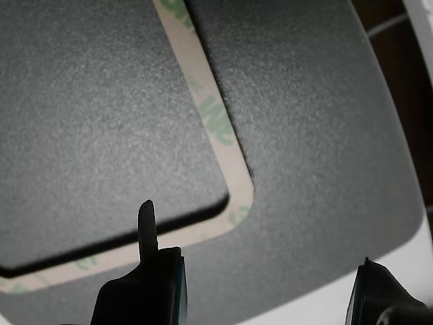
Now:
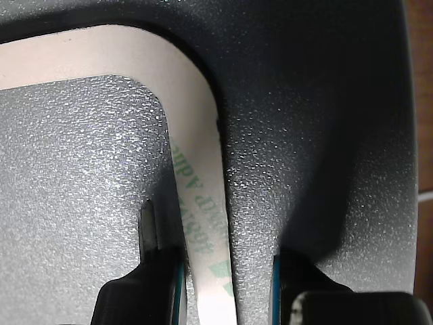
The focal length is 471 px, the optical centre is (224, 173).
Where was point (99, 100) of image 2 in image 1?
out of view
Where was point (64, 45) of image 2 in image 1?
out of view
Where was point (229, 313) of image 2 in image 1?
out of view
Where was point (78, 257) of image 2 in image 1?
out of view
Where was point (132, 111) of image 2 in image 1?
out of view
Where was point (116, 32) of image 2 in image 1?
out of view
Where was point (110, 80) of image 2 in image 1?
out of view
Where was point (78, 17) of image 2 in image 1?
out of view
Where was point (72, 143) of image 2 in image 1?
out of view
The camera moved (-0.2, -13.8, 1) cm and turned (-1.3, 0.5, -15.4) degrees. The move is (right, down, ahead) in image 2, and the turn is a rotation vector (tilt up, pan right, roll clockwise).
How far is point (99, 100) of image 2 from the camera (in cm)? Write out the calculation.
In image 1: out of view, so can't triangulate
Estimated depth ≈ 10.0 cm
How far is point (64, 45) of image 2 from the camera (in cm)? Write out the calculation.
In image 1: out of view, so can't triangulate
Estimated depth ≈ 9.2 cm
